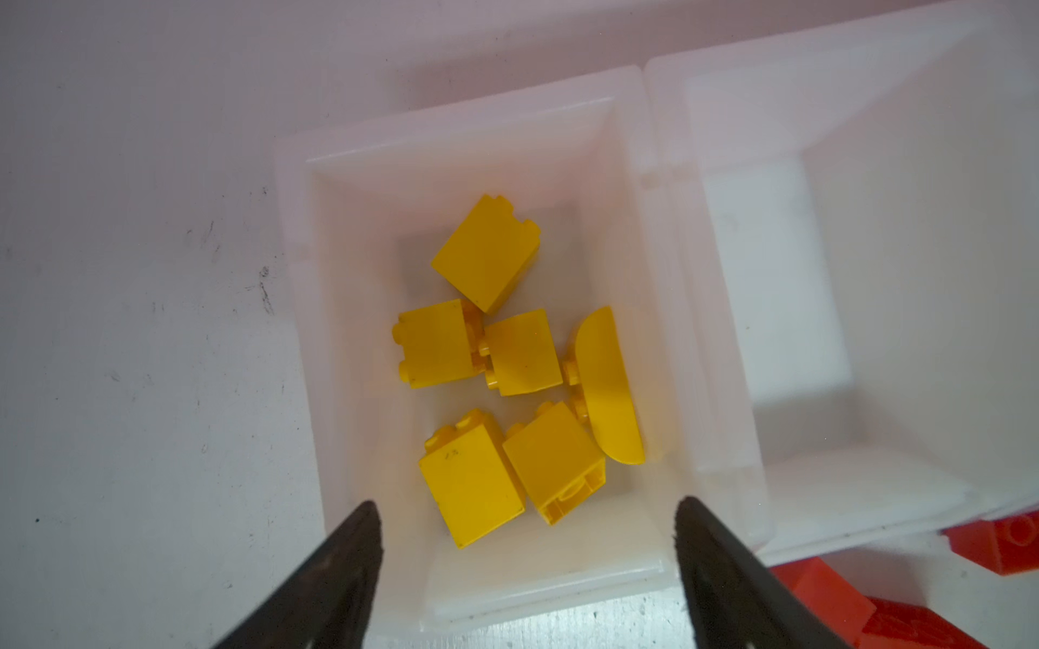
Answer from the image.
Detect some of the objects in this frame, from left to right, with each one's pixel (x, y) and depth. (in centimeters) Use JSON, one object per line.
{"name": "yellow toy block", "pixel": [439, 342], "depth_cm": 15.7}
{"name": "yellow toy block", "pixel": [465, 467], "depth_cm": 15.3}
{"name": "yellow toy block", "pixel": [485, 258], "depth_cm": 15.9}
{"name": "yellow toy block", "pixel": [520, 349], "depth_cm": 16.0}
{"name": "yellow toy block", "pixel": [558, 464], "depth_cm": 15.7}
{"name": "yellow toy block", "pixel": [593, 368], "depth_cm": 15.5}
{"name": "white plastic bin", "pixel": [814, 256], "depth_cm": 18.9}
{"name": "red toy block", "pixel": [831, 598], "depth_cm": 15.4}

